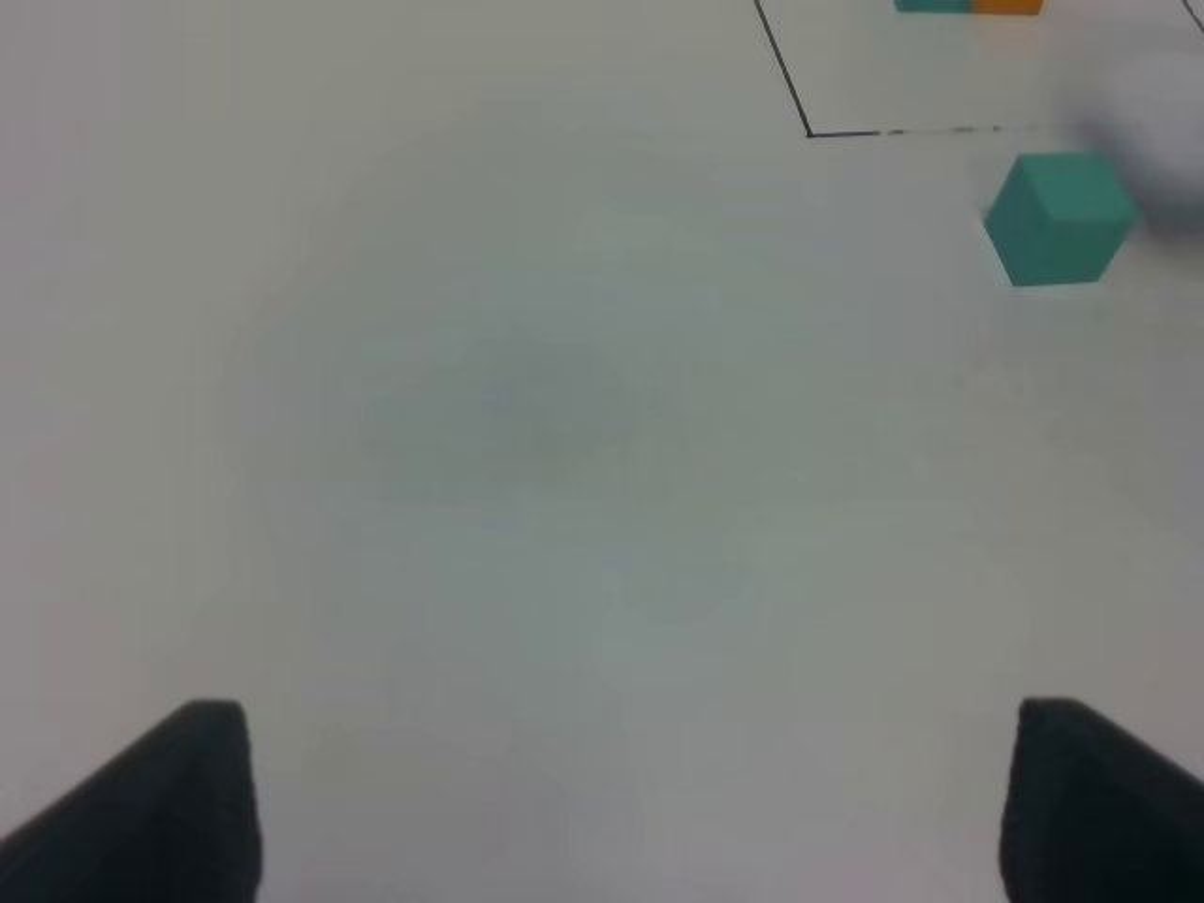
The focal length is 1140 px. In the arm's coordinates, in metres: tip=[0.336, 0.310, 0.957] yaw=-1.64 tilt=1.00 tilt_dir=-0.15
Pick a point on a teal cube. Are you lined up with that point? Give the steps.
Teal cube: pixel (1058, 219)
Going straight down, the gripper lands: below the image
Error right in the image: about 0.206 m
Error up in the image: about 0.295 m
Image right, in the arm's axes = (cos(yaw), sin(yaw)) = (cos(-1.64), sin(-1.64)) = (-0.069, -0.998)
Image up, in the arm's axes = (-sin(yaw), cos(yaw)) = (0.998, -0.069)
Move = error right * image right + error up * image up = 0.206 * (-0.069, -0.998) + 0.295 * (0.998, -0.069) = (0.280, -0.226) m
Goal = tip + move = (0.336, 0.310) + (0.280, -0.226) = (0.616, 0.084) m
Distance to move = sqrt(0.280^2 + (-0.226)^2) = 0.360 m
Lined up (within 0.02 m)? 0.360 >= 0.02, so no
